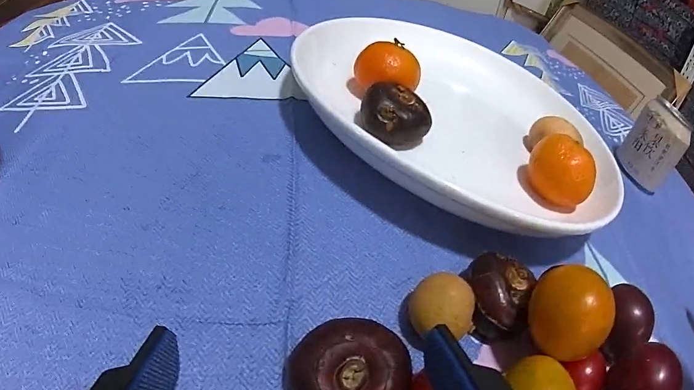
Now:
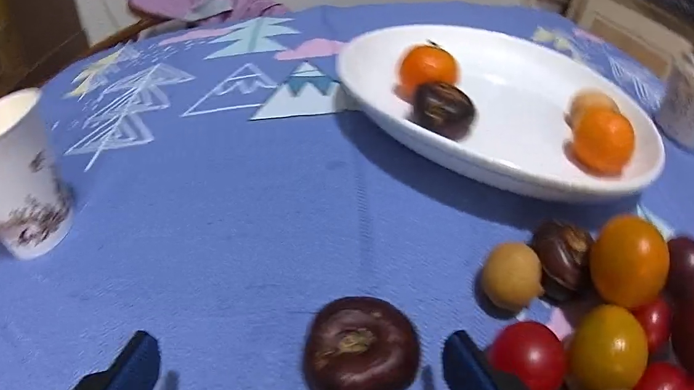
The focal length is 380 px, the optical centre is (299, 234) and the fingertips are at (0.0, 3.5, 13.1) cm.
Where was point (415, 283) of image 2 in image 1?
[337, 302]
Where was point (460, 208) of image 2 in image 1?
[398, 224]
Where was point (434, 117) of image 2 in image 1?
[384, 122]
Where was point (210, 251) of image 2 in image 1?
[125, 240]
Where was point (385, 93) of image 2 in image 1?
[337, 86]
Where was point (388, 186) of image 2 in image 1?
[322, 190]
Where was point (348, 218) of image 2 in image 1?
[275, 220]
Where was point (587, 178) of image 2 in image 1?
[539, 208]
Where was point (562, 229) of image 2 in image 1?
[503, 264]
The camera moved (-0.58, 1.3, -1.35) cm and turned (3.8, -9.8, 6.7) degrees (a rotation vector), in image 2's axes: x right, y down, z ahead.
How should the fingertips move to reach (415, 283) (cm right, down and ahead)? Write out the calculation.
In image 1: (337, 302)
Lens distortion: small
With the camera's turn undone = (337, 302) rotated by (-3.8, 9.8, -6.7) degrees = (415, 322)
Disparity in y = 322 - 283 = 39 px
Pixels from centre = 322 - 234 = 88 px
Depth = (focal length * move down - pixels from centre * move ahead) / disparity = (380 * 1.3 - 88 * (-1.35)) / 39 = (494 - (-118.8)) / 39 = 612.8 / 39 = 15.7 cm
Right of the camera: about 5.0 cm
Down from the camera: about 2.1 cm
Offset = (right, down, depth) - fingertips = (5.0, 2.1, 15.7) - (0.0, 3.5, 13.1) = (5.0, -1.4, 2.6) cm
Between the fingers? no
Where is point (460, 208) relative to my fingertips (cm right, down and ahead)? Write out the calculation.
In image 1: (398, 224)
Lens distortion: too large to triangulate
Estimated depth: about 18.9 cm
Right of the camera: about 8.6 cm
Down from the camera: about -1.4 cm
Offset = (right, down, depth) - fingertips = (8.6, -1.4, 18.9) - (0.0, 3.5, 13.1) = (8.6, -4.9, 5.8) cm
Between the fingers? no
